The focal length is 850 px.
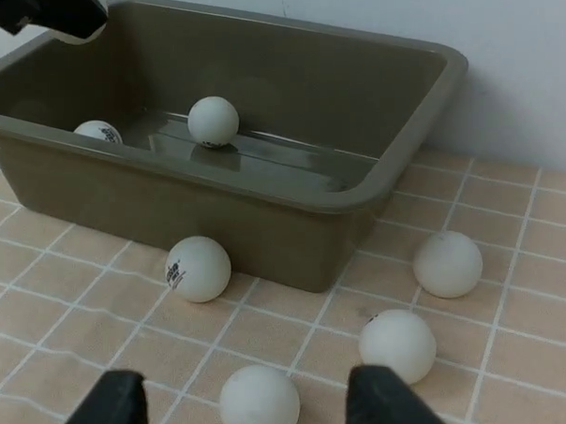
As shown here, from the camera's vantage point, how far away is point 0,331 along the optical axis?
1.640ft

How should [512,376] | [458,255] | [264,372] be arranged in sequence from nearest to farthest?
[264,372] → [512,376] → [458,255]

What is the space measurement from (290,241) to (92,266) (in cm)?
14.2

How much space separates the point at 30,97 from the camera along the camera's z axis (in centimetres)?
61.7

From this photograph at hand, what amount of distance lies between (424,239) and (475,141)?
0.125 metres

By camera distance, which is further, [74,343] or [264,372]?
[74,343]

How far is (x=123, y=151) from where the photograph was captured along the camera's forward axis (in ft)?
1.629

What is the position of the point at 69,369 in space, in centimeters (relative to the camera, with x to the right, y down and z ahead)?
(-12.1, 9.0, 47.6)

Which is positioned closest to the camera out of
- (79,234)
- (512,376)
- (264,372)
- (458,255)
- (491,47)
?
(264,372)

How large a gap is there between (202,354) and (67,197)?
0.157 metres

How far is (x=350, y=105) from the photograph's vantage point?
650 millimetres

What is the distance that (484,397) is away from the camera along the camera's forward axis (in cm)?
46.6

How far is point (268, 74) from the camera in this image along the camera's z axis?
2.189 feet

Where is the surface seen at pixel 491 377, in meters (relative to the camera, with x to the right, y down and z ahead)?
(0.114, 0.091, 0.479)

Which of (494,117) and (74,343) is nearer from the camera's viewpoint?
(74,343)

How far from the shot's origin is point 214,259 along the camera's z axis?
0.507 meters

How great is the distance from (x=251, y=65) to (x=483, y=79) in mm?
175

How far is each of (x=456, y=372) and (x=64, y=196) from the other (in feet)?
0.914

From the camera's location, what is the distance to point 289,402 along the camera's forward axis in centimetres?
41.9

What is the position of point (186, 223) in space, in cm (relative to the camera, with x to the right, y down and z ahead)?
(-6.1, 0.7, 52.9)

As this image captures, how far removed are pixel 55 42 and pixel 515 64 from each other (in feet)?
1.115

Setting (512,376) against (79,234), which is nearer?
(512,376)

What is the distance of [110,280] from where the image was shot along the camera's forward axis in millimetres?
541
